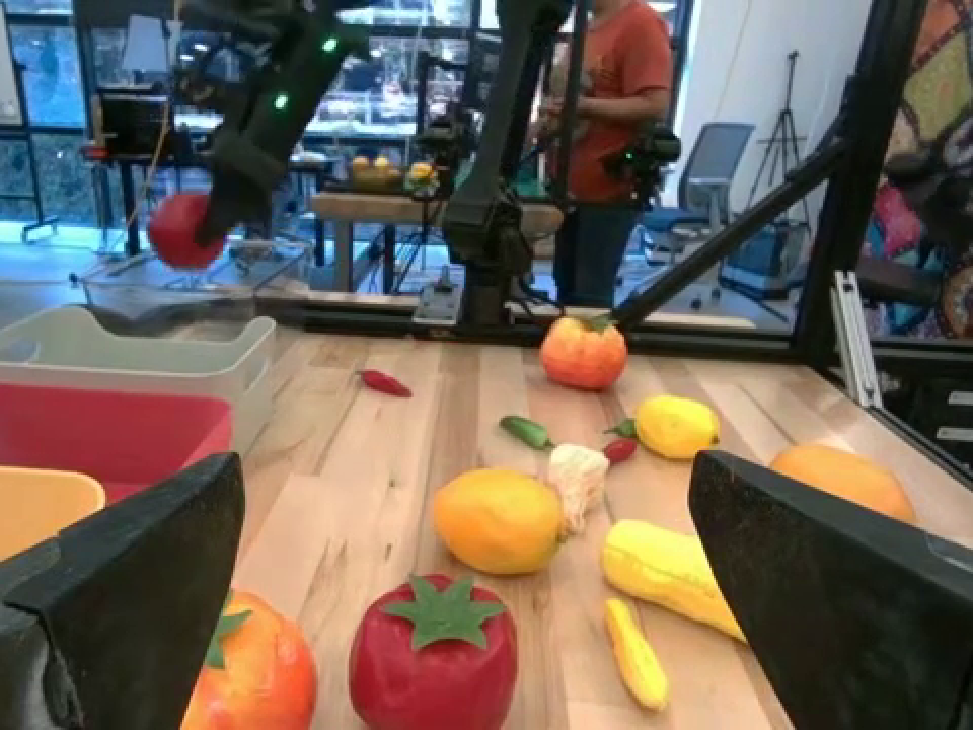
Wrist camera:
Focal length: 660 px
Q: How far apart are the fingertips and the red tomato located at <438, 688>?
[A] 152mm
[B] 280mm
A: [A]
